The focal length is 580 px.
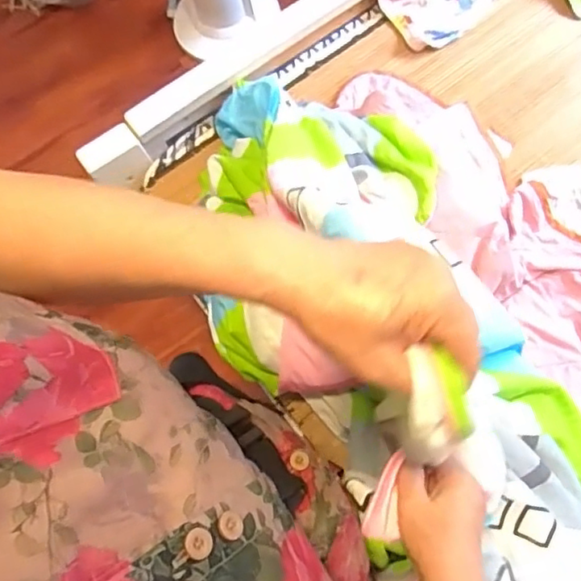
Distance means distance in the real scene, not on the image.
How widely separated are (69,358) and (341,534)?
201mm

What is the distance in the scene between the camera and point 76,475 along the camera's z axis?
235 millimetres

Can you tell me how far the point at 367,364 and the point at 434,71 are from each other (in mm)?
902

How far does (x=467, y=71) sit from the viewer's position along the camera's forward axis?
3.399 ft

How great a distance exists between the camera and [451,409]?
1.002 feet

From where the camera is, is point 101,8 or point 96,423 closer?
point 96,423

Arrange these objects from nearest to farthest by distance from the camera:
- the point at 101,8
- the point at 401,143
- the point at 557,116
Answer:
the point at 401,143 → the point at 557,116 → the point at 101,8

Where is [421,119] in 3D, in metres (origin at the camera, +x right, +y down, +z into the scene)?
(0.234, -0.298, 1.006)

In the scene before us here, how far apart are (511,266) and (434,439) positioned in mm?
575

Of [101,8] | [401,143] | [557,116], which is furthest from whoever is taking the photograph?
[101,8]

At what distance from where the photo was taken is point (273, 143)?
79.9 centimetres

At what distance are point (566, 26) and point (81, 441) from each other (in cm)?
115.0

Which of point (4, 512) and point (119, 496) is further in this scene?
point (119, 496)

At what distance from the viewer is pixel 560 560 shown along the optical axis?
64.7 centimetres

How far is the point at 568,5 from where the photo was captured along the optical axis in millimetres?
1061

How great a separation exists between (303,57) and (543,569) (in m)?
0.93

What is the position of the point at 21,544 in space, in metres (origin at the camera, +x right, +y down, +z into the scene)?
(-0.090, 0.087, 0.208)

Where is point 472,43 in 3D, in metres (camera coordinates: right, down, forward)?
(0.342, -0.457, 1.060)

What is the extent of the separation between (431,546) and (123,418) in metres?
0.24

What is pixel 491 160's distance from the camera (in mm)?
975

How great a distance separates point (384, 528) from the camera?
421 millimetres

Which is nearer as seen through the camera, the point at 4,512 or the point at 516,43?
the point at 4,512

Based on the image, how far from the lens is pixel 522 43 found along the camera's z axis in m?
1.05
